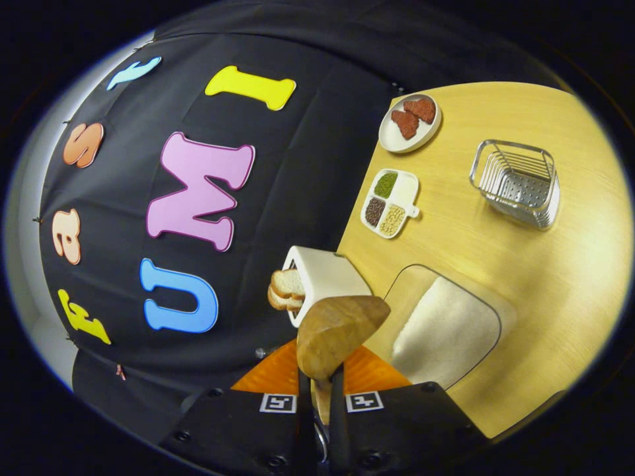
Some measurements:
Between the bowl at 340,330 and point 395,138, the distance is 544 millimetres.
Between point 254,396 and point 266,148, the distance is 681 millimetres.
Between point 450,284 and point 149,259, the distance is 797 millimetres.
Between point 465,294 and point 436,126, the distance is 366 millimetres.
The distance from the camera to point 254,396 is 61 millimetres.
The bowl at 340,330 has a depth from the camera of 87 millimetres.
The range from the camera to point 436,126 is 330 millimetres.
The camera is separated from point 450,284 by 280 millimetres.
